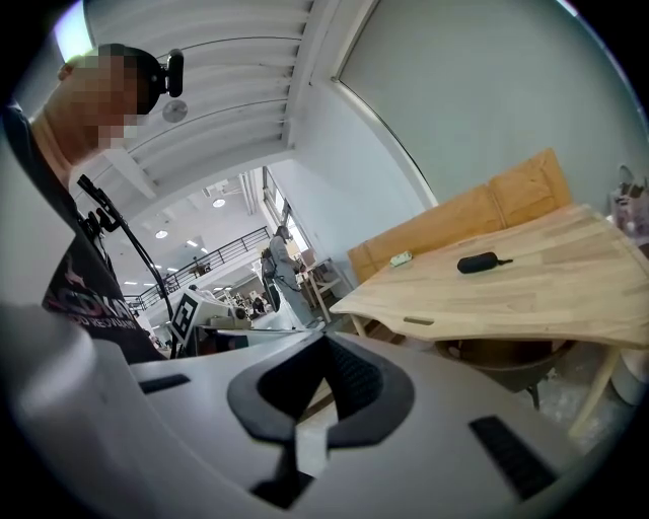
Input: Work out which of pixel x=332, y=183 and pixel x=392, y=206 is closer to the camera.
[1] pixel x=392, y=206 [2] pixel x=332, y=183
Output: 1
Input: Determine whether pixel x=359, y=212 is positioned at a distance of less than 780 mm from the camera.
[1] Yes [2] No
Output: 2
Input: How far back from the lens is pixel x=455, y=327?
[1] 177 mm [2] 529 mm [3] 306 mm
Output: 3
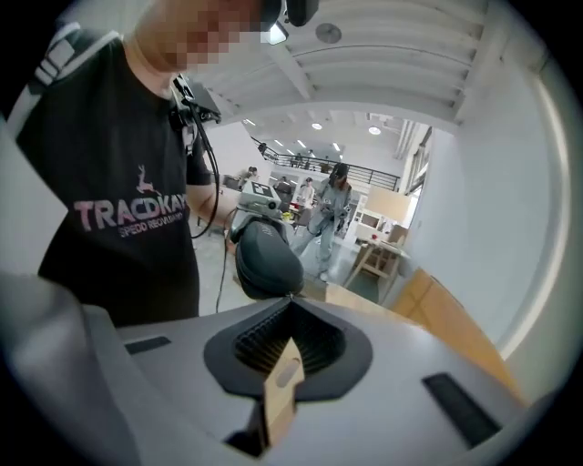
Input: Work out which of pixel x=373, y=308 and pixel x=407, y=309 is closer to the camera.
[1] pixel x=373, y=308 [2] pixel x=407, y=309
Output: 1
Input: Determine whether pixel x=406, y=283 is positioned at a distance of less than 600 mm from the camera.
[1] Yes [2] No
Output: 2
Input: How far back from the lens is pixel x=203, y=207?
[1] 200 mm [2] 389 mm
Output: 2
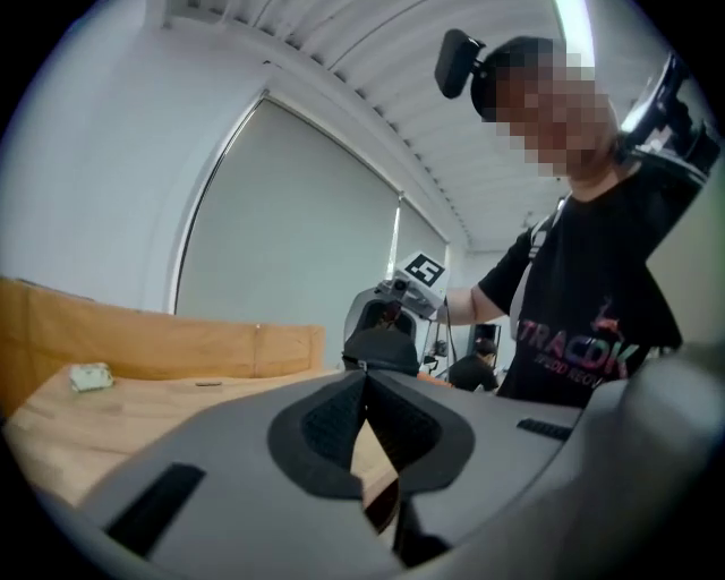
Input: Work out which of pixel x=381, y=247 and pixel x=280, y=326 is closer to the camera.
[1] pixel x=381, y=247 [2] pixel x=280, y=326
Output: 2
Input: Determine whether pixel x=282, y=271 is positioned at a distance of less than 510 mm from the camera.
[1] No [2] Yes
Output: 1
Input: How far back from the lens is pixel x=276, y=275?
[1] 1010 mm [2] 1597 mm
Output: 1
